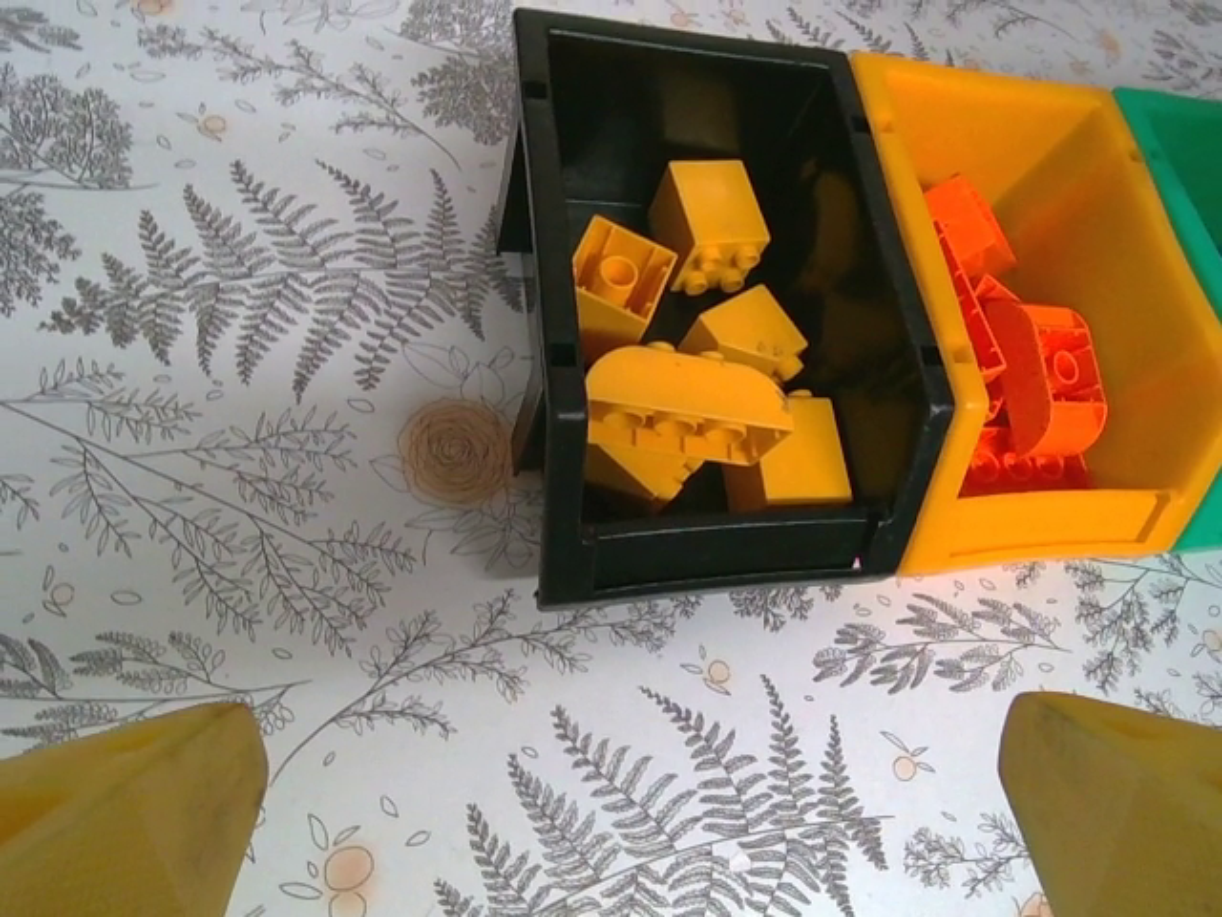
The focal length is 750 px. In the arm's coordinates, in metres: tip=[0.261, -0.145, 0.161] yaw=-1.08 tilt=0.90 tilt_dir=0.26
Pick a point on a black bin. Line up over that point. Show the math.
Black bin: at (726, 556)
Going straight down, the gripper lands at: (499, 763)
Gap right in the picture ≈ 0.061 m
Gap up in the picture ≈ 0.057 m
Picture right, in the arm's axes = (cos(yaw), sin(yaw)) = (cos(-1.08), sin(-1.08)) = (0.471, -0.882)
Picture up, in the arm's axes = (-sin(yaw), cos(yaw)) = (0.882, 0.471)
Move = gap right × picture right + gap up × picture up = 0.061 × (0.471, -0.882) + 0.057 × (0.882, 0.471) = (0.079, -0.027) m
Goal = tip + move = (0.261, -0.145) + (0.079, -0.027) = (0.340, -0.172) m
Distance to move = √(0.079² + (-0.027)²) = 0.083 m
Lined up already (within 0.02 m)? 0.083 ≥ 0.02, so no
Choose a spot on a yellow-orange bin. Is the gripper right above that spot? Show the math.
Yellow-orange bin: at (1033, 526)
Going straight down, the gripper lands at: (499, 763)
Gap right in the picture ≈ 0.176 m
Gap up in the picture ≈ 0.074 m
Picture right, in the arm's axes = (cos(yaw), sin(yaw)) = (cos(-1.08), sin(-1.08)) = (0.471, -0.882)
Picture up, in the arm's axes = (-sin(yaw), cos(yaw)) = (0.882, 0.471)
Move = gap right × picture right + gap up × picture up = 0.176 × (0.471, -0.882) + 0.074 × (0.882, 0.471) = (0.148, -0.120) m
Goal = tip + move = (0.261, -0.145) + (0.148, -0.120) = (0.409, -0.265) m
Distance to move = √(0.148² + (-0.120)²) = 0.191 m
Lined up (within 0.02 m)? 0.191 ≥ 0.02, so no
